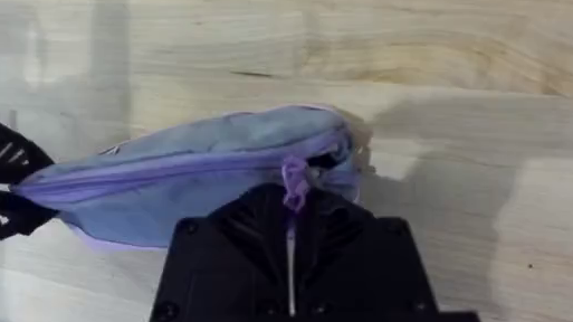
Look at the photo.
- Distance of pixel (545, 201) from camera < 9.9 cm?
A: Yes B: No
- B
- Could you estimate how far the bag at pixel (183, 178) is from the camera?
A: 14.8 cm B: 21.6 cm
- B
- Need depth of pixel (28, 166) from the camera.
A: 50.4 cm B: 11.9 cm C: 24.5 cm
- C
